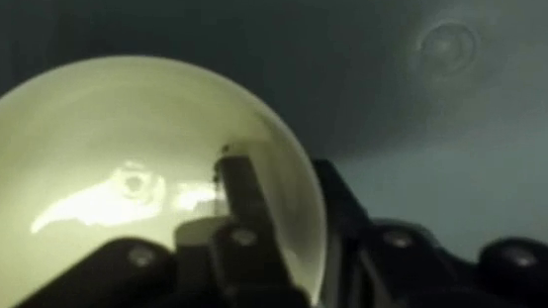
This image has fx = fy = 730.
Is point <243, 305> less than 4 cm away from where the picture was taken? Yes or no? No.
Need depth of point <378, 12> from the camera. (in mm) About 179 mm.
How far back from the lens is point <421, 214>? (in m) About 0.202 m.
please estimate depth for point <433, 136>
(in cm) About 19.4 cm.
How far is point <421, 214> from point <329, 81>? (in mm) About 45 mm.
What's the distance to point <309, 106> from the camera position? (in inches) About 7.3 in.
